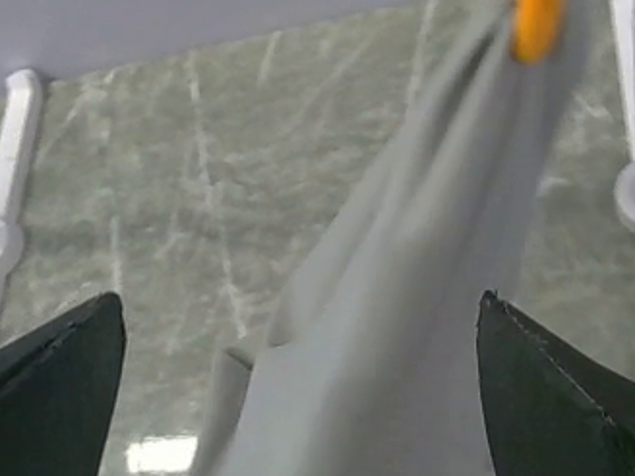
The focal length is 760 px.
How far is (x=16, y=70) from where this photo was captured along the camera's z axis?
2.588 ft

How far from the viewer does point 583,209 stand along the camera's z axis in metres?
0.575

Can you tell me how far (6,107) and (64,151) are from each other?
4.16 inches

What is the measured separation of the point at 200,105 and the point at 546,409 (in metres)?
0.658

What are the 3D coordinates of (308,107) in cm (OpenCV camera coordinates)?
(-0.8, -11.8, 68.5)

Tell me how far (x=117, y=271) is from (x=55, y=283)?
67 mm

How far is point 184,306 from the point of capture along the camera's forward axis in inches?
26.01

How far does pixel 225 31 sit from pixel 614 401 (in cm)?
68.6

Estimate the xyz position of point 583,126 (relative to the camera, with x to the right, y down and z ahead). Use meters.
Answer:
(0.210, -0.088, 0.596)

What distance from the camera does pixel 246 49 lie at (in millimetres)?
729

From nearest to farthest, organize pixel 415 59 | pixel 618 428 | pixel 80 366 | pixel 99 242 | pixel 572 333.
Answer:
pixel 618 428
pixel 80 366
pixel 572 333
pixel 415 59
pixel 99 242

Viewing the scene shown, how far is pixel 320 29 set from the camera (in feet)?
2.325

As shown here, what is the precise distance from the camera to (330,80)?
68.7 cm

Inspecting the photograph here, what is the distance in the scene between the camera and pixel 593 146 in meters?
0.588

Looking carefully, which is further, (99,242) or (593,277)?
(99,242)

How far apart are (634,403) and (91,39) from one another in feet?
2.396

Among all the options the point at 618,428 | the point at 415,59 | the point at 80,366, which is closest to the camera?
the point at 618,428

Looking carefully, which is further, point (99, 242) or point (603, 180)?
point (99, 242)

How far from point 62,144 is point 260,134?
0.716ft

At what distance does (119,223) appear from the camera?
0.712 meters

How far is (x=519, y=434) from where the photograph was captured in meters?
0.115

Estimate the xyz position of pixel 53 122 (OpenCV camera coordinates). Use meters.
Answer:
(-0.272, -0.119, 0.780)

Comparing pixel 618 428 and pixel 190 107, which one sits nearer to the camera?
pixel 618 428
